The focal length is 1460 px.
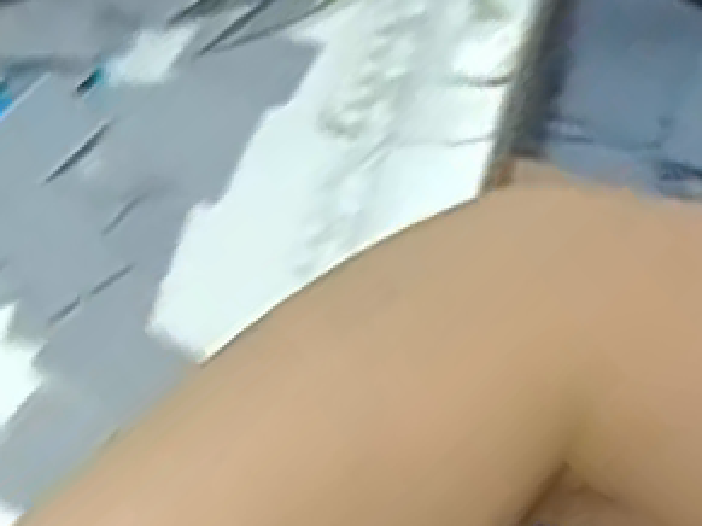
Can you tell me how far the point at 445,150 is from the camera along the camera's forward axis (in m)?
0.416

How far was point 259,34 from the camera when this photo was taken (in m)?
0.443

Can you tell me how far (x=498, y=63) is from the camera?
43.0cm

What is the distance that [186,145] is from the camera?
41.7cm

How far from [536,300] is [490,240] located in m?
0.019

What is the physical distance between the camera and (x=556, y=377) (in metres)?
0.267

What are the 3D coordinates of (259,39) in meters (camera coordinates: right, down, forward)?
(-0.028, -0.067, 0.442)

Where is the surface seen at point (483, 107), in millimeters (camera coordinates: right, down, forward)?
(37, -44, 423)

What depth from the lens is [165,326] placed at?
386 mm

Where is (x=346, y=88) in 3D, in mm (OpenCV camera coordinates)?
(-2, -51, 431)

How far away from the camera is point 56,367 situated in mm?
379

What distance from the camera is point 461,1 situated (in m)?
0.449

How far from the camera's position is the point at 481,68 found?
0.430m
